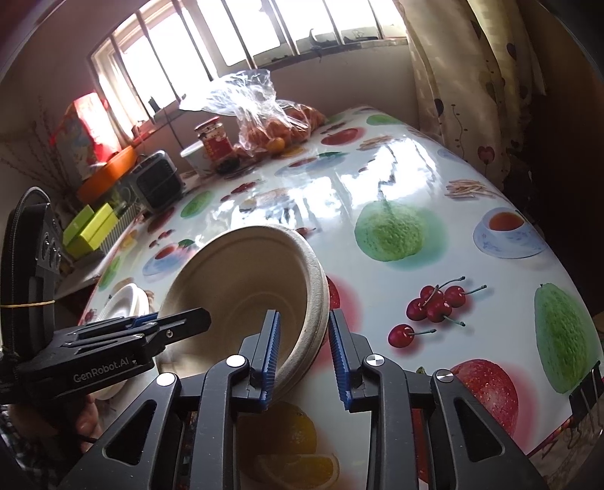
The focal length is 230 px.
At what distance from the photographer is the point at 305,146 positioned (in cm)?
45.7

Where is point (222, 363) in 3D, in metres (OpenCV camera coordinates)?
(-0.029, 0.040, 0.076)

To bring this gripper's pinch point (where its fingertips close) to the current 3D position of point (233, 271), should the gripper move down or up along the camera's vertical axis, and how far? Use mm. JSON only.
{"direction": "up", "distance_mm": 24}

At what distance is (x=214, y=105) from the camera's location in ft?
1.514

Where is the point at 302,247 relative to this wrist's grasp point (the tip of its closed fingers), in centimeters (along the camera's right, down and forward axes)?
(-0.1, -4.1, 0.3)

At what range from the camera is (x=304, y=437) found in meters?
0.116

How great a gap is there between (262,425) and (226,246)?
137 millimetres

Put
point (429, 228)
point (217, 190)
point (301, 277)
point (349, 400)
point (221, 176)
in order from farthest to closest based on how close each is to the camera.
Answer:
1. point (221, 176)
2. point (217, 190)
3. point (429, 228)
4. point (301, 277)
5. point (349, 400)

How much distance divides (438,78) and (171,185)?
67.5 centimetres

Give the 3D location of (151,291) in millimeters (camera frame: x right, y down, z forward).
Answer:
(-214, 51, 281)

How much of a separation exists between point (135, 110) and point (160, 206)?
1.983ft

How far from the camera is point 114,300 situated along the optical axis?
272mm

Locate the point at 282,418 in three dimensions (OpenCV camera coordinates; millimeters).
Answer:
(-13, 110, 129)

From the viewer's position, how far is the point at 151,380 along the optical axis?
0.178m

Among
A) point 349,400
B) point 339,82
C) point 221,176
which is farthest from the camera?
point 339,82

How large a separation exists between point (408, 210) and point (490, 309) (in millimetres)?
133

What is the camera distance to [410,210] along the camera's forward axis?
221mm

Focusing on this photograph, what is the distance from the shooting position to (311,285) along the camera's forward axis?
114 millimetres

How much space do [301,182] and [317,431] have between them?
317 millimetres

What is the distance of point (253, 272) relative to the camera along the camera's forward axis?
17.8 cm

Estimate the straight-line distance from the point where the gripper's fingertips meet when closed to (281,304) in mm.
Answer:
42

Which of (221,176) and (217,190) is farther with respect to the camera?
(221,176)

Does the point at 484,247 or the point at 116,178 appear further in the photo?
the point at 116,178

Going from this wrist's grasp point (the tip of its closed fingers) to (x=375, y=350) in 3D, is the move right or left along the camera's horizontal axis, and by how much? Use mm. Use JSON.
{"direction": "right", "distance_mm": 50}

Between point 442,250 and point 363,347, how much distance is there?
13.7 cm

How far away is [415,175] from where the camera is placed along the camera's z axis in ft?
0.843

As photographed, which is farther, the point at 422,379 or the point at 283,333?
the point at 283,333
